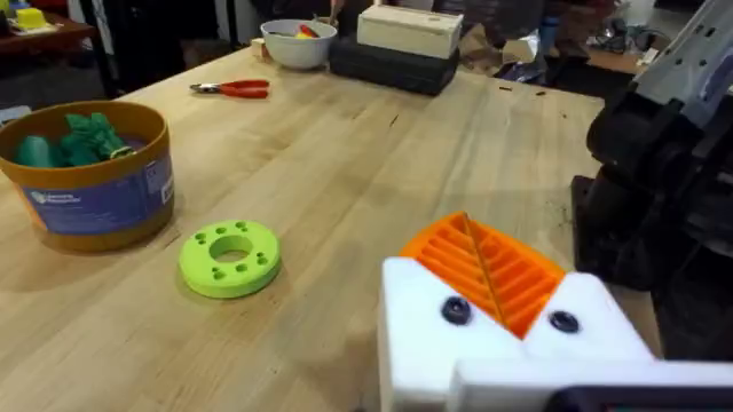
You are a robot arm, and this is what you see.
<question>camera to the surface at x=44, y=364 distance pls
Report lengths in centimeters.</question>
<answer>29.9 cm</answer>
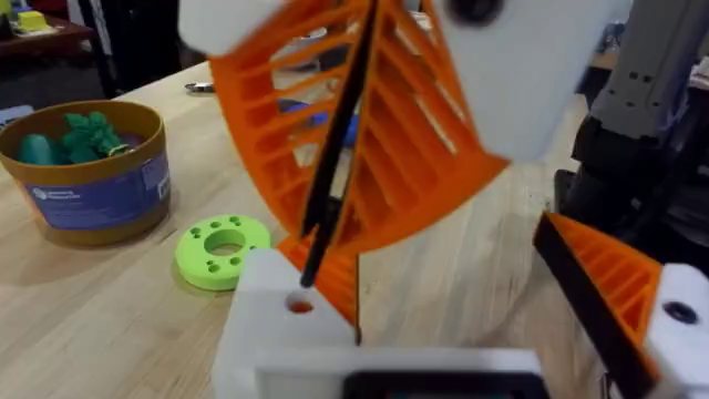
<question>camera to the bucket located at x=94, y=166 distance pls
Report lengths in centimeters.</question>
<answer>33.5 cm</answer>
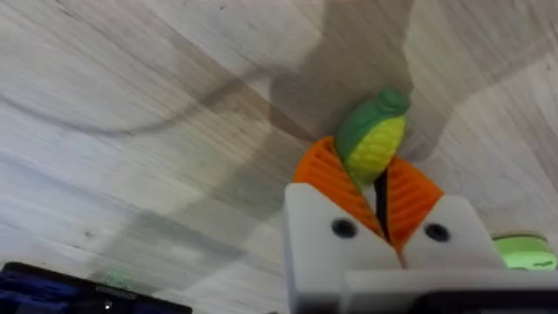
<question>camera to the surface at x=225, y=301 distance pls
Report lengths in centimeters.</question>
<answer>32.1 cm</answer>
